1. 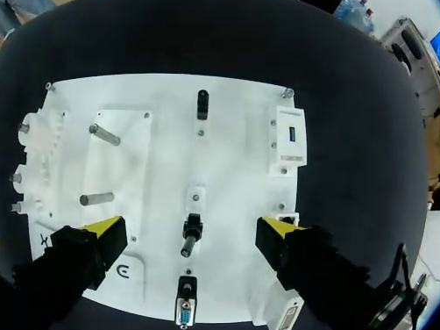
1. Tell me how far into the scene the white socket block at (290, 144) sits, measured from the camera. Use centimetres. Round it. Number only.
14
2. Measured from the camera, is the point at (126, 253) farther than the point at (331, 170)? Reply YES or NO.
NO
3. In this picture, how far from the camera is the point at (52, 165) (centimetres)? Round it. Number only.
13
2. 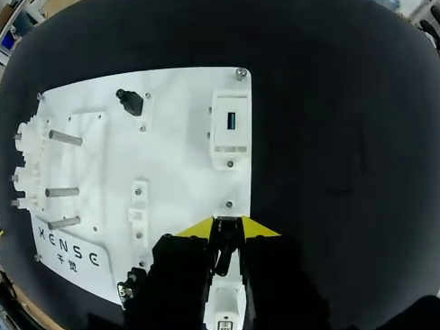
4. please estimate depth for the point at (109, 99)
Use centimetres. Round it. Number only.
16
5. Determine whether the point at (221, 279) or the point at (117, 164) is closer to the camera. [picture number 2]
point at (221, 279)
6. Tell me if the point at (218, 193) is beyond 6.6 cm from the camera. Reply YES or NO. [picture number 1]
YES
